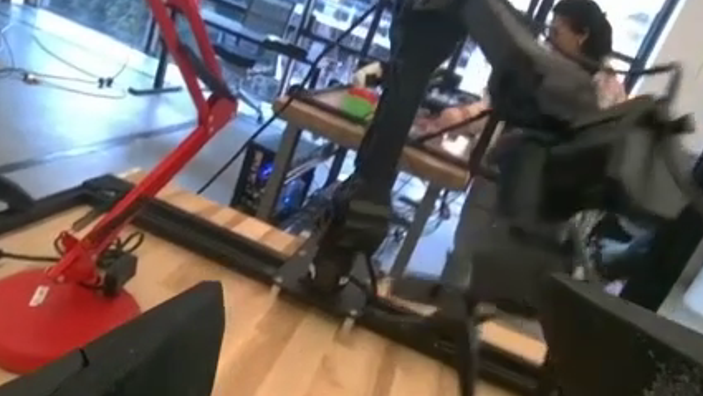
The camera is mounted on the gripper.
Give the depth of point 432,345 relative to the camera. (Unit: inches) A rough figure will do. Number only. 28
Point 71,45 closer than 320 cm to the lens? no
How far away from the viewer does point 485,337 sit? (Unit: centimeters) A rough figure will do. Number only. 80
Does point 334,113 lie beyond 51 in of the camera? yes
